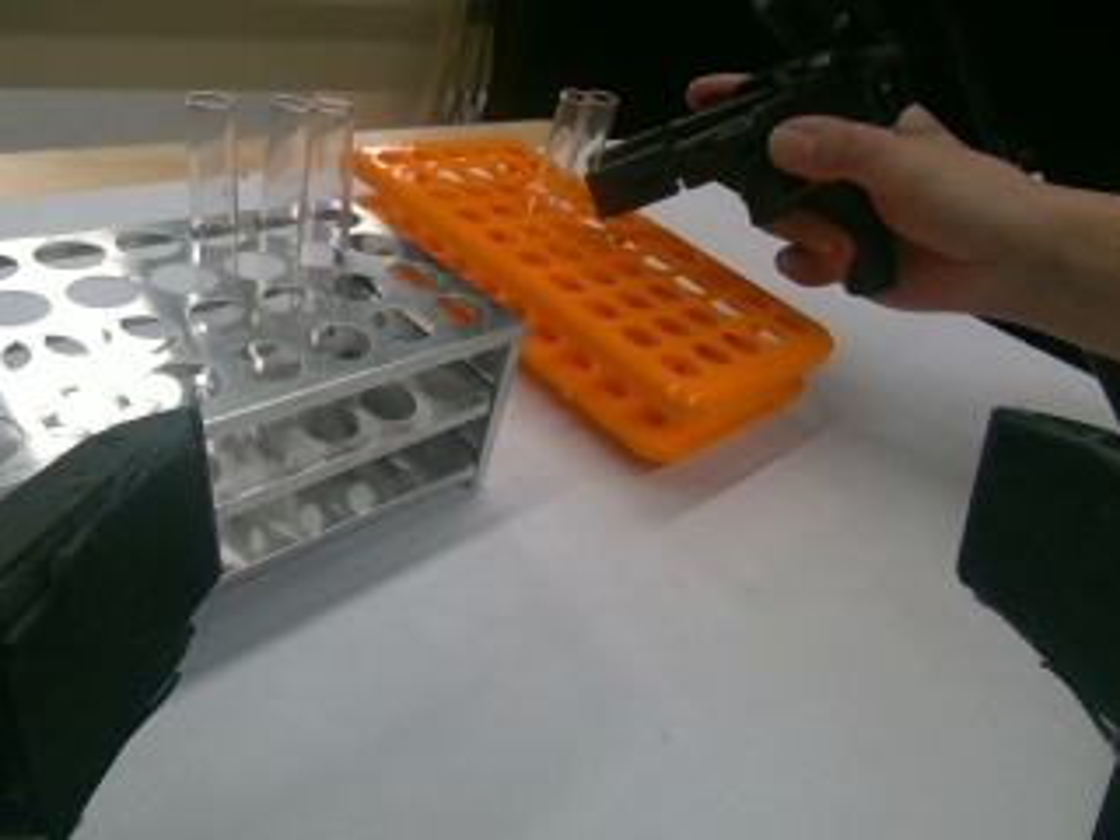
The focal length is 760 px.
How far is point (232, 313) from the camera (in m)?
0.218
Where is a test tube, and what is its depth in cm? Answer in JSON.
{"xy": [211, 106], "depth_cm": 22.9}
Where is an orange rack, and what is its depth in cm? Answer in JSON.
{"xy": [663, 341], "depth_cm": 31.9}
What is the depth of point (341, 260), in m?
0.257
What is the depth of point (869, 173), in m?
0.313
